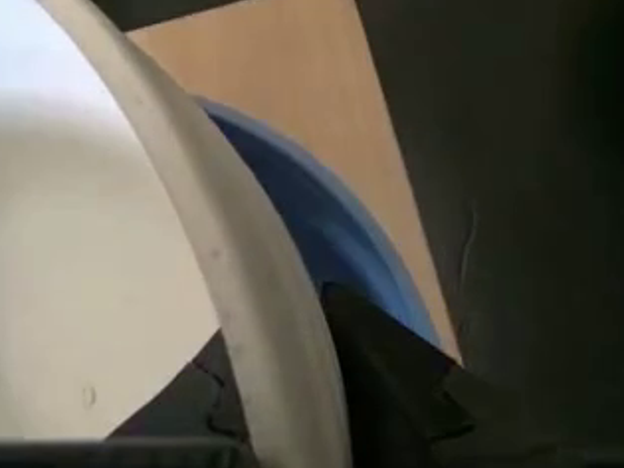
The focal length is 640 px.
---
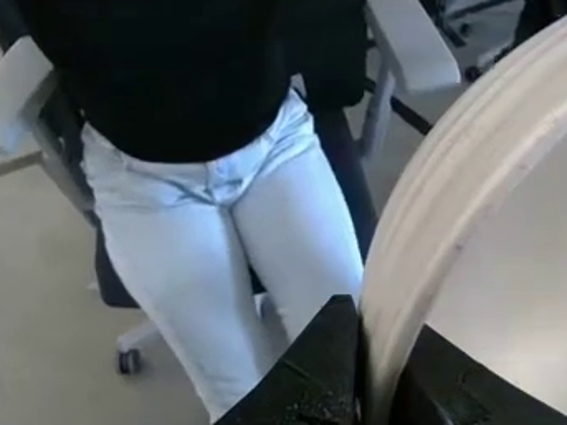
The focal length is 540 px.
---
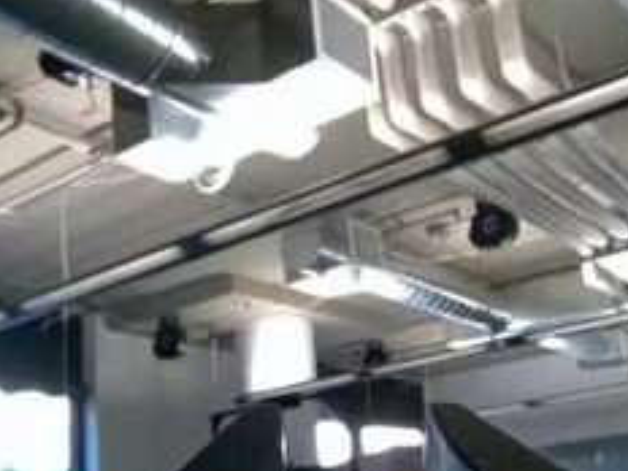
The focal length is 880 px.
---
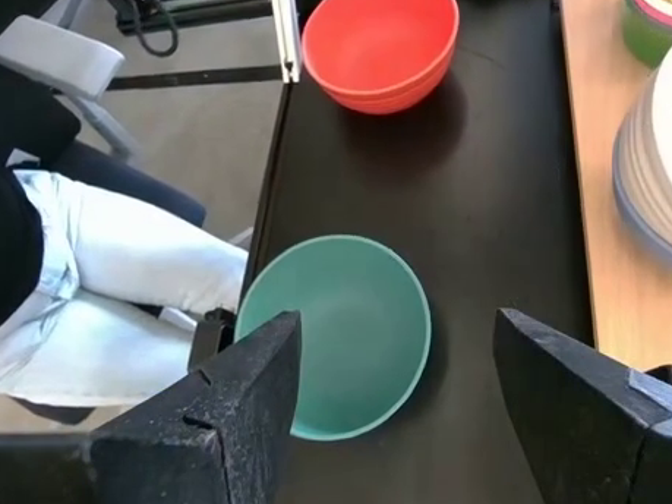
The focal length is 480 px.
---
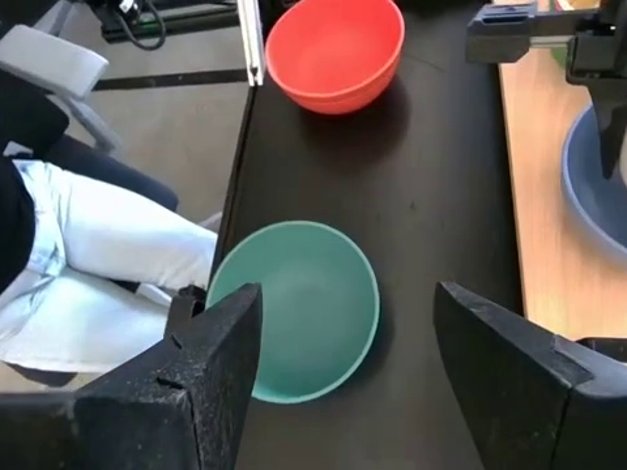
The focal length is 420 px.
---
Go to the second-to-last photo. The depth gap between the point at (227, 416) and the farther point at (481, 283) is 33 centimeters.
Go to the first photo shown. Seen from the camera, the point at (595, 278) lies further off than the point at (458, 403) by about 17 centimeters.
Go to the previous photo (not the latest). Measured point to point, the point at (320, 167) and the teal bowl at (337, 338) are 18 centimeters apart.
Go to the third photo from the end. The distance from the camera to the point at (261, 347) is 542 centimeters.
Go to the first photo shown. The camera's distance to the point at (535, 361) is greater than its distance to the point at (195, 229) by 17 centimeters.
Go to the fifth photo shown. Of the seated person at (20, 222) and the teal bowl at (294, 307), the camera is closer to the teal bowl.
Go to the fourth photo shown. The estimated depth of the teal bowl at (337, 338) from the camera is 40 centimeters.
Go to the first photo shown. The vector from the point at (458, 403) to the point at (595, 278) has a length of 19 centimeters.
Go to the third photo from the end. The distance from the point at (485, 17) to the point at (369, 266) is 155 centimeters.
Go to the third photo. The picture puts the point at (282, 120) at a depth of 312 centimeters.
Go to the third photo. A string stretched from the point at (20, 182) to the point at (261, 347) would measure 192 centimeters.
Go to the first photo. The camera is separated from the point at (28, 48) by 11 centimeters.
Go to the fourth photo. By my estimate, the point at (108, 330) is 80 centimeters from the camera.
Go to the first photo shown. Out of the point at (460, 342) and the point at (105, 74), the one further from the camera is the point at (460, 342).
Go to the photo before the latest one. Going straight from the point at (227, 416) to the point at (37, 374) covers 86 centimeters.
